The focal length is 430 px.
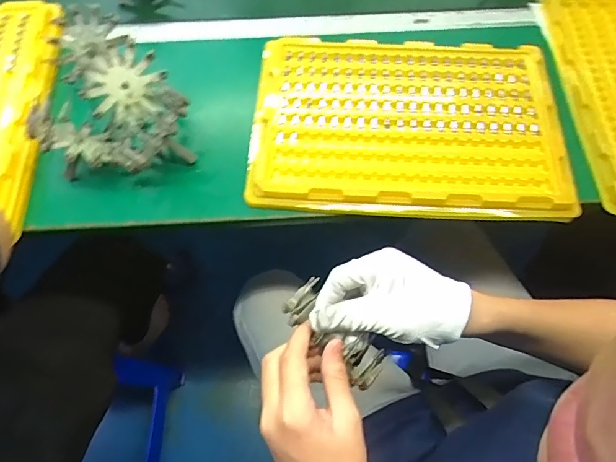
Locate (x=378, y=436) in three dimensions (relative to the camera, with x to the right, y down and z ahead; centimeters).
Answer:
(8.3, 23.9, 50.3)

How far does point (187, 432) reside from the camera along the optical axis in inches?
43.71

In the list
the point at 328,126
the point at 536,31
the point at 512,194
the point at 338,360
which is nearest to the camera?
the point at 338,360

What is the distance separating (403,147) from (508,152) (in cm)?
12.3

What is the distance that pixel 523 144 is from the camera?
20.30 inches

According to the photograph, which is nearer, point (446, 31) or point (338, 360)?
point (338, 360)

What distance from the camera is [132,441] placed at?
1038 millimetres

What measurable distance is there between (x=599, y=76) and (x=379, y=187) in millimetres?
323

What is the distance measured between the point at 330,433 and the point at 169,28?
629mm

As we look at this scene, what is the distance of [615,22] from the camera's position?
23.11 inches

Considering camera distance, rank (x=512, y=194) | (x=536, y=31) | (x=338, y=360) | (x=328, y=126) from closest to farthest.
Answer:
(x=338, y=360)
(x=512, y=194)
(x=328, y=126)
(x=536, y=31)

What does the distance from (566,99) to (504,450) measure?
433 millimetres

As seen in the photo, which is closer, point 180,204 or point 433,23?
point 180,204

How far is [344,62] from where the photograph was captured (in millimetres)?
579

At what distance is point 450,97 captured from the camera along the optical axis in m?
0.556

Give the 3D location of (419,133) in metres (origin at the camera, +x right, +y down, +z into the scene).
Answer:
(0.136, -0.118, 0.524)

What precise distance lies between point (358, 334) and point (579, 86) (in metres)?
0.445

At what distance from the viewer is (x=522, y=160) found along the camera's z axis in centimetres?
50.5

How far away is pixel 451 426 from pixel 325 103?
0.401 meters

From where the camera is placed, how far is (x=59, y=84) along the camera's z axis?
577 mm

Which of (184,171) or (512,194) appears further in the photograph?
(184,171)

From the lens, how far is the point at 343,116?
21.18 inches

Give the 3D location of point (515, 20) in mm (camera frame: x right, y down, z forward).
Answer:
(294, -298, 612)
